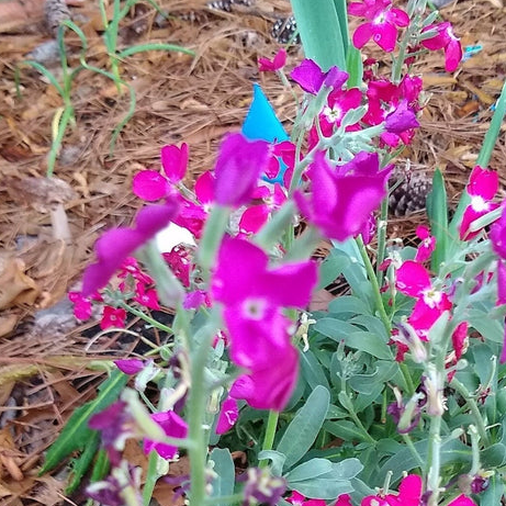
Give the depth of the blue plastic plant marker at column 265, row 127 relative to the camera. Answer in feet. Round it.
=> 4
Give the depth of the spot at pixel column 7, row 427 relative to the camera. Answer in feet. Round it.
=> 4
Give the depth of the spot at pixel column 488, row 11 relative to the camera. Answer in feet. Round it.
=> 6
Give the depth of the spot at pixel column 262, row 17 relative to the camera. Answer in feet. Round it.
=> 6
